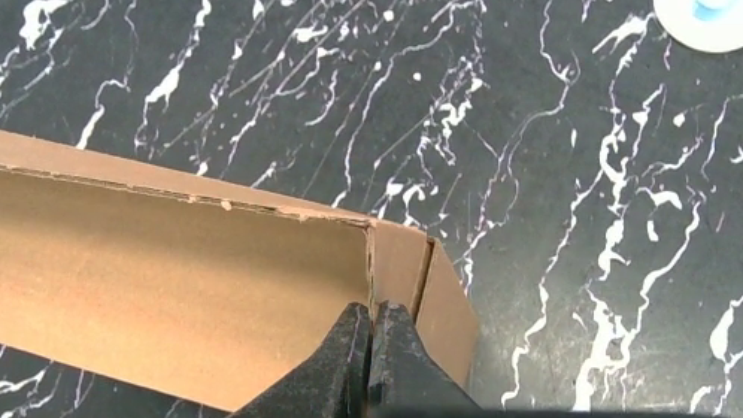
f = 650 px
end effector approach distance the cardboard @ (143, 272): 0.035 m
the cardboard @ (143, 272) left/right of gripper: Left
